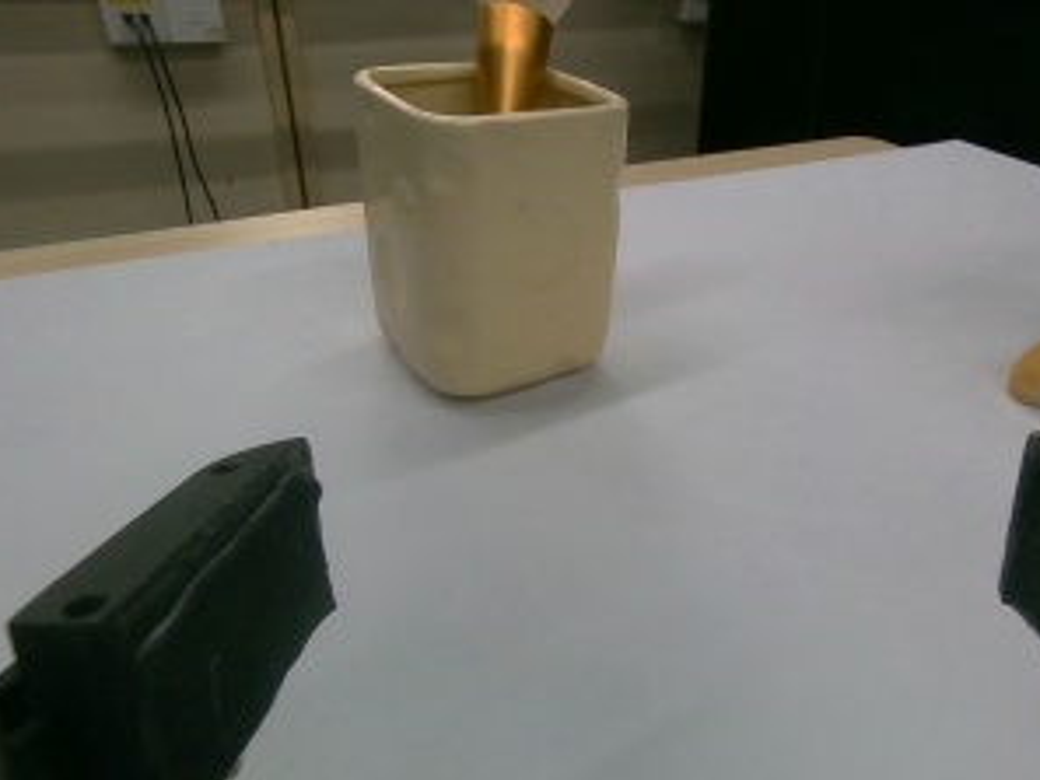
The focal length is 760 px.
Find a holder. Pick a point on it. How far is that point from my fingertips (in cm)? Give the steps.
Where the fingertips would meet: pixel (654, 470), depth ≈ 11.4 cm
Holder: pixel (495, 225), depth ≈ 25.4 cm
Forward = object depth − fingertip depth = 25.4 − 11.4 = 14.0 cm
Right of the fingertips ≈ -4.1 cm
Down from the fingertips ≈ -7.2 cm
Total distance = √(forward² + right² + down²) = √(14.0² + (-4.1)² + (-7.2)²) = 16.3 cm
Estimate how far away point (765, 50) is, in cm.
142.8
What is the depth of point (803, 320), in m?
0.376
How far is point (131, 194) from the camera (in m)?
1.288
